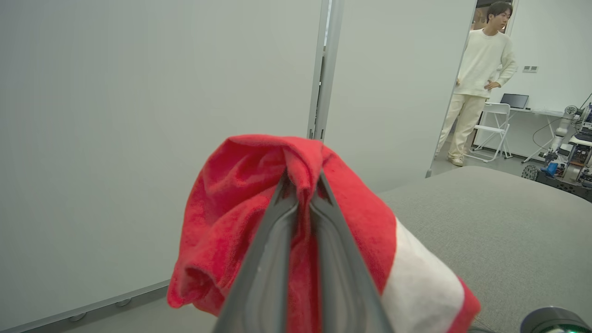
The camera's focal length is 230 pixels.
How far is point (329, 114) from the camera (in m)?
0.79
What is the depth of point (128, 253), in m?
0.54
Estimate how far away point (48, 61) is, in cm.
35.7
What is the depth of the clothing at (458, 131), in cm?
251.3
